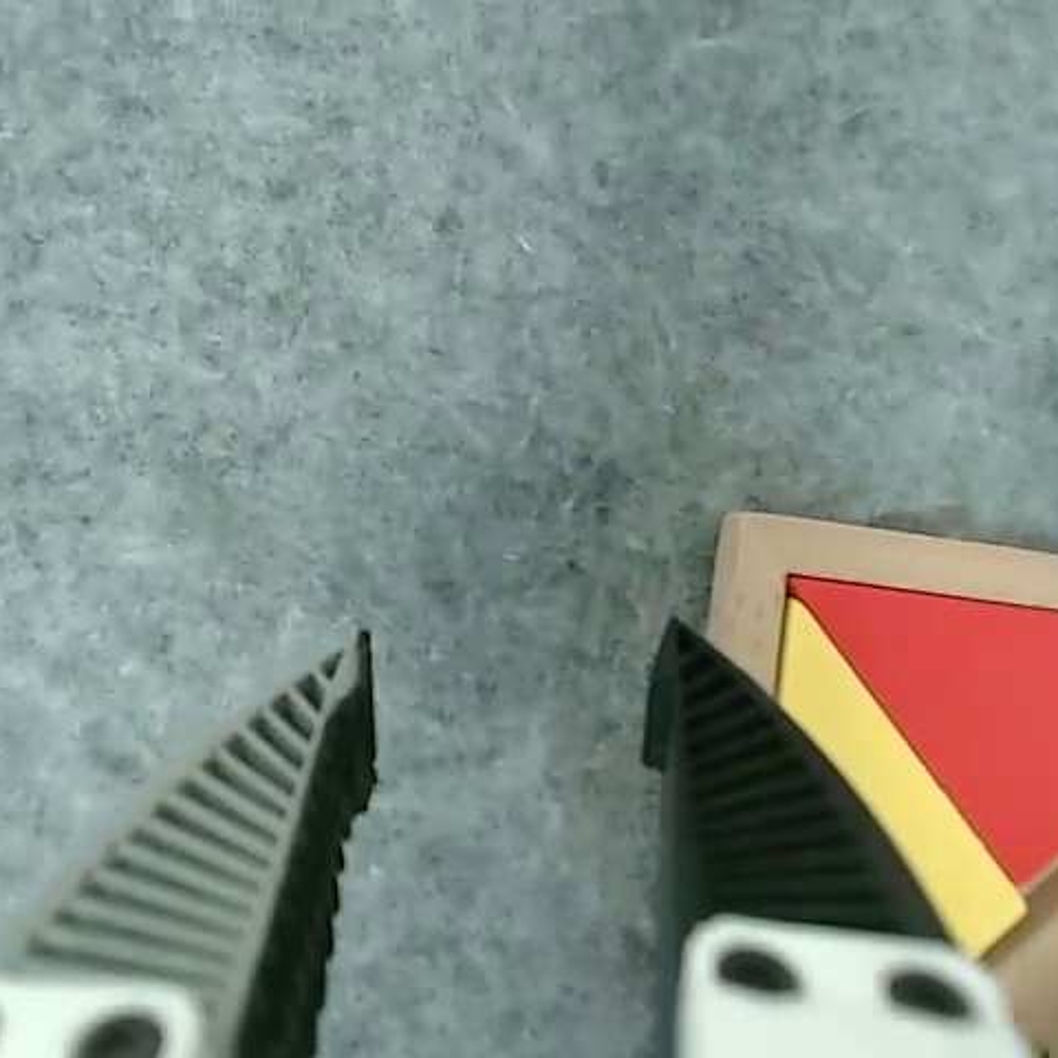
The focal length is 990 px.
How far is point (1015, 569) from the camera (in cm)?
16.7
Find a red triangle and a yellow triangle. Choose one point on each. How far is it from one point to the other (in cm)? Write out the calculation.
Red triangle: pixel (1041, 715), depth ≈ 16.7 cm
Yellow triangle: pixel (825, 695), depth ≈ 16.4 cm
Difference across the image ≈ 3.7 cm
Depth difference = 16.7 - 16.4 = 0.3 cm
Distance = √(difference across the image² + depth difference²) = √(3.7² + 0.3²) = 3.7 cm
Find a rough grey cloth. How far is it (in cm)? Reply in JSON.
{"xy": [223, 331], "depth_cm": 16.0}
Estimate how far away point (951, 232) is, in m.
0.168
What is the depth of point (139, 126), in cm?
16.0
